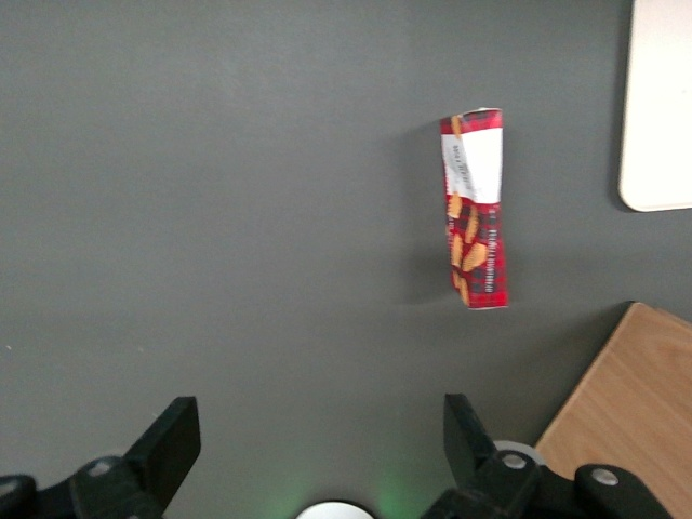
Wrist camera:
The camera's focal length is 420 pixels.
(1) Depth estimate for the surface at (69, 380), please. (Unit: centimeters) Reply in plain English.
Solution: Roughly 63.6 cm.
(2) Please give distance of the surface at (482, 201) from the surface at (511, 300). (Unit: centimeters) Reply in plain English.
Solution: Just about 19.3 cm.
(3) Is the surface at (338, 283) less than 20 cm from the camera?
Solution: Nope.
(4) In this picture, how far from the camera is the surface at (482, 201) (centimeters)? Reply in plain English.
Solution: Roughly 43.1 cm from the viewpoint.
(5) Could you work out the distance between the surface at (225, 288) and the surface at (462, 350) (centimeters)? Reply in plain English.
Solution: Roughly 34.2 cm in a straight line.
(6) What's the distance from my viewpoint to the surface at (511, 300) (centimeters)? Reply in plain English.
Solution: Depth: 56.4 cm.
